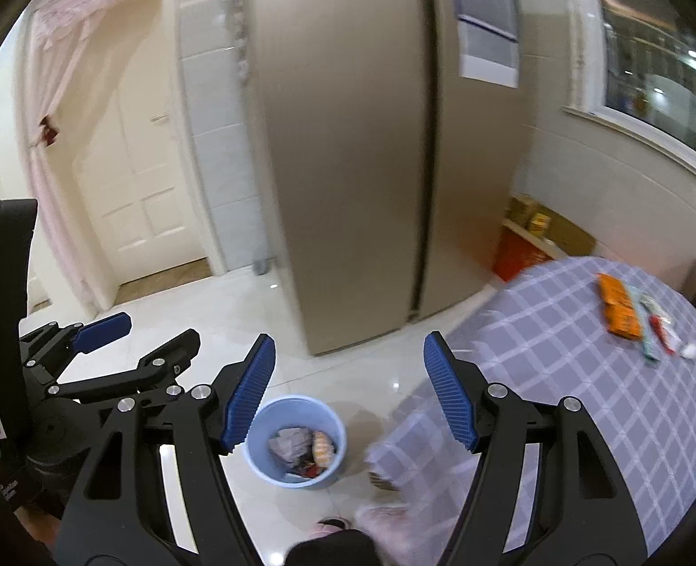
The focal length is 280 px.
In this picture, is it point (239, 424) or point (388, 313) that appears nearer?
point (239, 424)

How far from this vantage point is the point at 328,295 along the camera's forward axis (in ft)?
2.797

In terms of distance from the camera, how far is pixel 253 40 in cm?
37.0

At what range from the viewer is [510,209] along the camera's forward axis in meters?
1.139

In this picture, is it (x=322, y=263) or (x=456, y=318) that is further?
(x=456, y=318)

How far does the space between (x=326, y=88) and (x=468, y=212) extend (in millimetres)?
642

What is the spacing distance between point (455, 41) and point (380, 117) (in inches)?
13.21

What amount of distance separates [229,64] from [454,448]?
1420mm

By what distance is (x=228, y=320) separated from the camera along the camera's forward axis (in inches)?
47.23

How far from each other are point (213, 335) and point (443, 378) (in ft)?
4.065

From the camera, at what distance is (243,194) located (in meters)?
1.275

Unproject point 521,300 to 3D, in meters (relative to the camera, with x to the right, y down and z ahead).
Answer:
(0.180, 0.021, 0.247)

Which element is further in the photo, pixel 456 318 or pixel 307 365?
pixel 456 318

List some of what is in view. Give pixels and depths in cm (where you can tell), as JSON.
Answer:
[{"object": "tall brushed-metal refrigerator", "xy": [348, 169], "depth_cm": 63.1}, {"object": "orange snack packet", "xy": [618, 310]}, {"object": "table", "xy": [571, 392]}]

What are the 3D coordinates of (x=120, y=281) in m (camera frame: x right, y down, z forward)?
(-1.573, 0.019, 1.432)

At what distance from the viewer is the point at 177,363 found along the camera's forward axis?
0.372ft

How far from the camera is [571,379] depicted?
16.8 cm

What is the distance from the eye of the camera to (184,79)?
0.814m
